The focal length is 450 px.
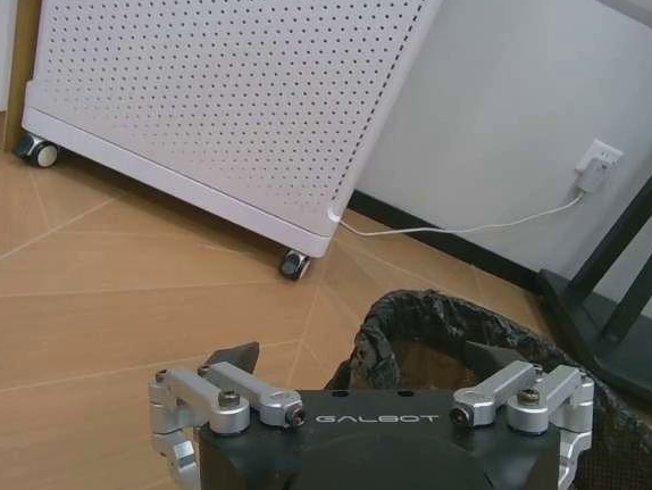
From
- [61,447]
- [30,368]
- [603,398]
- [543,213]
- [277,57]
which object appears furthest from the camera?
[543,213]

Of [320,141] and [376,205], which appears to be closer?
[320,141]

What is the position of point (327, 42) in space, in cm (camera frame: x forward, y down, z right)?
(64.9, -29.3, 0.2)

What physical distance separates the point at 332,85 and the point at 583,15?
715mm

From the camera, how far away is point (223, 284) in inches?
28.21

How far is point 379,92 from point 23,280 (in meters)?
0.540

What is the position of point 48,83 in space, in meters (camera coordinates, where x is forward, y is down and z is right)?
(0.735, -0.262, -0.450)

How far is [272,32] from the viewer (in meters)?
0.654

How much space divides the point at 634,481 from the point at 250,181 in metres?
0.622

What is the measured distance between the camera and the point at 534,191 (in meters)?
1.160

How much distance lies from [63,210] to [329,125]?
0.441 meters

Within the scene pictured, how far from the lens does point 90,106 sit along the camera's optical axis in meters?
0.738

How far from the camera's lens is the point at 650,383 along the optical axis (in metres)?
0.837

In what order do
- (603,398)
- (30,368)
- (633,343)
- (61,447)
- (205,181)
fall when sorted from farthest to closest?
(633,343), (205,181), (30,368), (61,447), (603,398)

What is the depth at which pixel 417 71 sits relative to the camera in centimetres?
108.5

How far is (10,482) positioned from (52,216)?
1.415 ft

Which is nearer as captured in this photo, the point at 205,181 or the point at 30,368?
the point at 30,368

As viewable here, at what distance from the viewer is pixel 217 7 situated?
0.653 metres

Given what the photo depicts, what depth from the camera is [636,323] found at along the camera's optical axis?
3.650 feet

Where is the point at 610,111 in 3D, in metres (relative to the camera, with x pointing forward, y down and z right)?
(1.058, -0.323, 0.690)

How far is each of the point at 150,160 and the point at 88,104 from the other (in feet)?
0.428

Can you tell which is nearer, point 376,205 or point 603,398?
point 603,398

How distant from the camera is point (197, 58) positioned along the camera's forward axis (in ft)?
2.245
